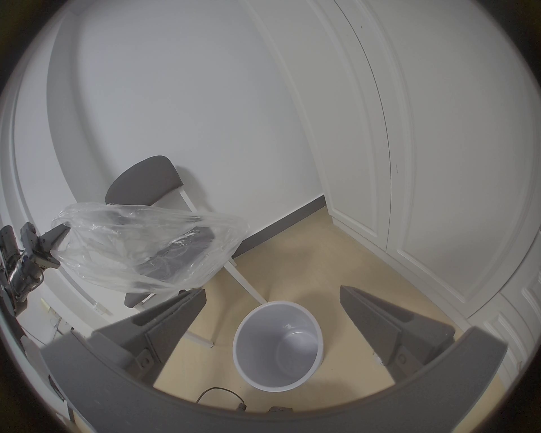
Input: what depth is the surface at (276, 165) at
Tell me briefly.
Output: 32.7 inches.
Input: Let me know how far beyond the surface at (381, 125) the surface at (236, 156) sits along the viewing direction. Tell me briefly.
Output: Approximately 19.1 inches.
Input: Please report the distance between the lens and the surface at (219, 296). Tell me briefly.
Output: 29.8 inches, roughly.
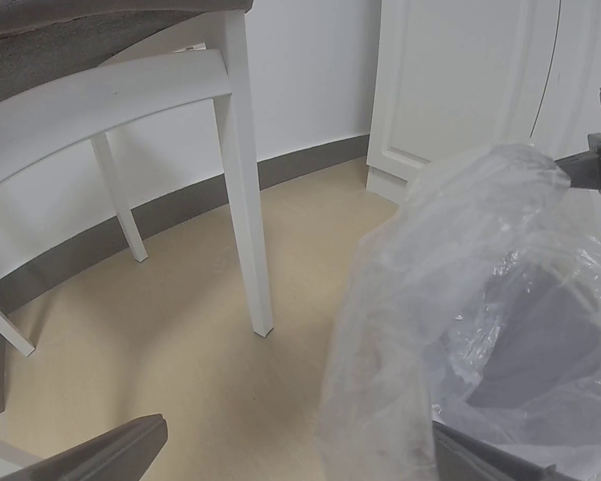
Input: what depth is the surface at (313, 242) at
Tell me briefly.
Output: 24.8 inches.
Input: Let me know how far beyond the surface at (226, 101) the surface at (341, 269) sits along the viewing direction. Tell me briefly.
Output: Approximately 13.3 inches.
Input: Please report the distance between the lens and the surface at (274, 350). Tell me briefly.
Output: 15.5 inches, roughly.
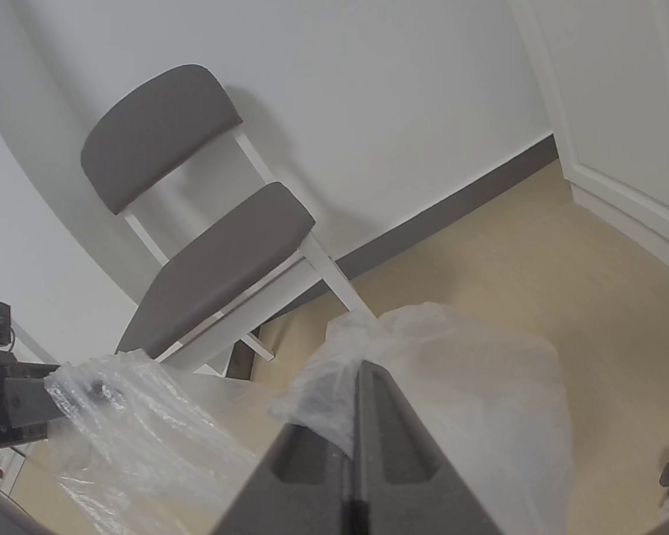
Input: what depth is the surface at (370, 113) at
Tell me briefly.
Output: 27.9 inches.
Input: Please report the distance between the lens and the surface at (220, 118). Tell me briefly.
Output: 23.5 inches, roughly.
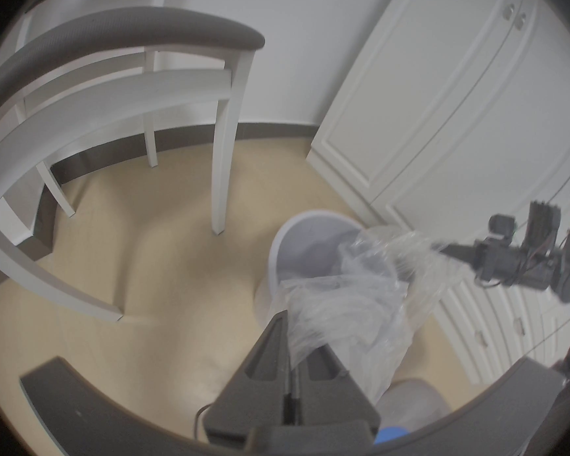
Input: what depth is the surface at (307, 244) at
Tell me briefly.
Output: 13.5 inches.
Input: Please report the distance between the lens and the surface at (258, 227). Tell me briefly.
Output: 20.3 inches, roughly.
